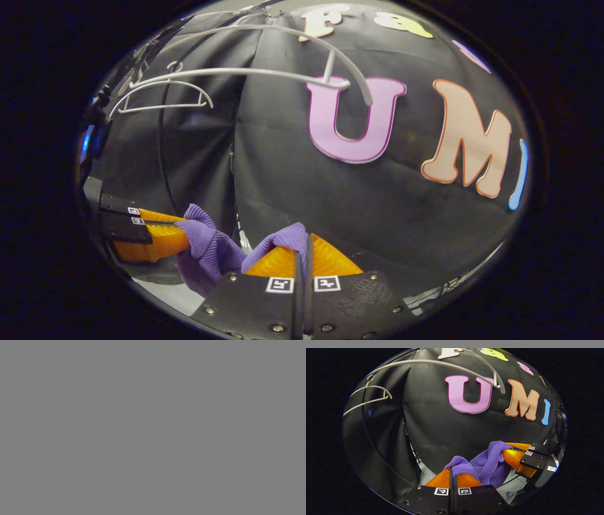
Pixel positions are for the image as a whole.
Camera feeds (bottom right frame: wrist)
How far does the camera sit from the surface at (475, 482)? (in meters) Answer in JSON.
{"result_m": 0.078}
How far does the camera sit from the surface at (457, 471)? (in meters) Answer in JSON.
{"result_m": 0.106}
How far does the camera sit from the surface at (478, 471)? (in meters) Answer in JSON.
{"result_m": 0.120}
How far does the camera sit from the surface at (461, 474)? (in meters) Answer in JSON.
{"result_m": 0.103}
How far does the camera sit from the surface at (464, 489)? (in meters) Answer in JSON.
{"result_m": 0.059}
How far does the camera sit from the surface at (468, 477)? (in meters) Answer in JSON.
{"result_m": 0.094}
